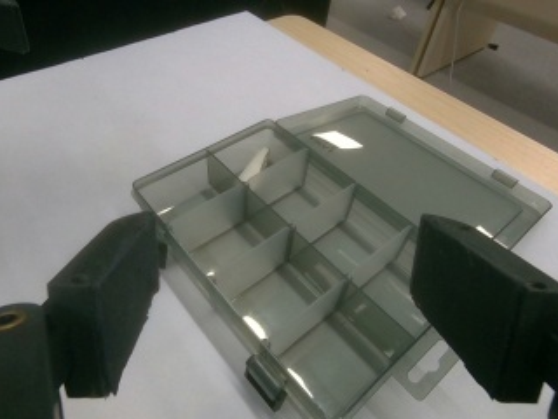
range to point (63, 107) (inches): 14.7
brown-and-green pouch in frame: No.
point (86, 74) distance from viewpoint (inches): 16.3
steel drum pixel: No steel drum visible.
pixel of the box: (292, 243)
